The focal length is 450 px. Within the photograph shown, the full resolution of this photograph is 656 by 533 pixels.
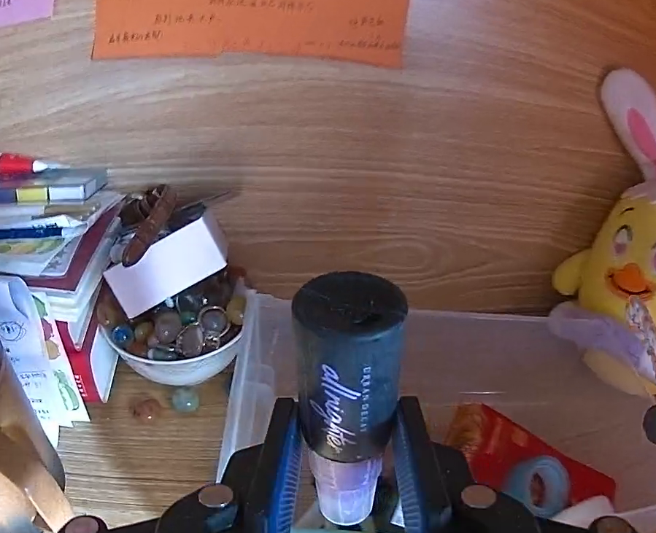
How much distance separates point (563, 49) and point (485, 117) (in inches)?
3.59

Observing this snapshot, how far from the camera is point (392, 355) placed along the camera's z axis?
0.094m

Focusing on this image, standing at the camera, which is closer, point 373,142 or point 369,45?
point 369,45

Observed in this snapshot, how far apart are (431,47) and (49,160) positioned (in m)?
0.281

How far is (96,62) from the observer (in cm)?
25.2

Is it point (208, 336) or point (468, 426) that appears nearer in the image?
point (468, 426)

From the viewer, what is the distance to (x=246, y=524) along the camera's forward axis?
0.234 feet

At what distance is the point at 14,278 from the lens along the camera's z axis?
0.578ft

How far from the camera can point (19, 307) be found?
7.51 inches

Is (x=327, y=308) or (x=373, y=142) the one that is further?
(x=373, y=142)

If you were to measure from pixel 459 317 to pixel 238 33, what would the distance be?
0.235 meters

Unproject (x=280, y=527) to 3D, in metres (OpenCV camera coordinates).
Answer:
(-0.010, 0.051, 0.077)

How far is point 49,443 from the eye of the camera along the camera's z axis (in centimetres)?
20.9

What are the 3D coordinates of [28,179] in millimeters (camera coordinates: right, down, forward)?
(-200, -61, 248)

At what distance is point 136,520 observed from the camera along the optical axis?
21.0 centimetres

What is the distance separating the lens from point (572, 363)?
0.312 meters

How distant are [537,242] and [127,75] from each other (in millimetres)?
367

